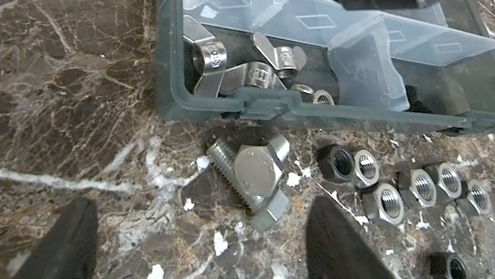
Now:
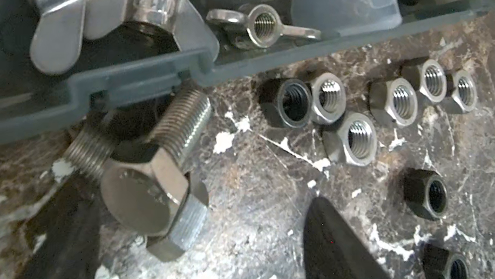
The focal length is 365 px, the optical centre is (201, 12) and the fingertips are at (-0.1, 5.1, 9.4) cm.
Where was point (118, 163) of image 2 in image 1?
[247, 146]
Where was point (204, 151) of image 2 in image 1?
[280, 181]
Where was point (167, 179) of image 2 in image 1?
[274, 160]
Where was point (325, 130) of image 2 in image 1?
[364, 193]
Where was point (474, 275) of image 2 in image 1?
out of view
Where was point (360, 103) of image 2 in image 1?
[391, 183]
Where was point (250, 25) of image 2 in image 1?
[315, 99]
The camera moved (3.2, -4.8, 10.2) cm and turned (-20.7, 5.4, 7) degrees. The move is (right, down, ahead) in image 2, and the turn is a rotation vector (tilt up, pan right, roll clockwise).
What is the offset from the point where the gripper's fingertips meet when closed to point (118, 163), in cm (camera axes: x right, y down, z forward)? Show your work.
Same point in image 1: (247, 146)
Lens distortion: small
Corrected for the turn = (247, 146) rotated by (20.7, -5.4, -7) degrees = (218, 4)
Shift in y = 4 - 163 = -159 px
Pixels from centre = 4 - 12 = -8 px
Depth = (focal length * move down - pixels from centre * move ahead) / shift = (365 * (-4.8) - (-8) * 10.2) / (-159) = (-1752 - (-81.6)) / (-159) = -1670.4 / (-159) = 10.5 cm
Right of the camera ~ -2.4 cm
Down from the camera ~ 4.0 cm
Offset = (right, down, depth) - fingertips = (-2.4, 4.0, 10.5) - (-0.1, 5.1, 9.4) = (-2.3, -1.1, 1.1) cm
Would closing now pinch that exact spot? maybe
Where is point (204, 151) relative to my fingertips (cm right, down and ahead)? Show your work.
Same point in image 1: (280, 181)
Lens distortion: small
Corrected for the turn = (280, 181) rotated by (20.7, -5.4, -7) degrees = (249, 30)
Shift in y = 30 - 151 = -121 px
Pixels from centre = 30 - 12 = 18 px
Depth = (focal length * move down - pixels from centre * move ahead) / shift = (365 * (-4.8) - 18 * 10.2) / (-121) = (-1752 - 183.6) / (-121) = -1935.6 / (-121) = 16.0 cm
Right of the camera ~ 0.1 cm
Down from the camera ~ 5.7 cm
Offset = (right, down, depth) - fingertips = (0.1, 5.7, 16.0) - (-0.1, 5.1, 9.4) = (0.2, 0.6, 6.6) cm
Would closing now pinch that exact spot? no
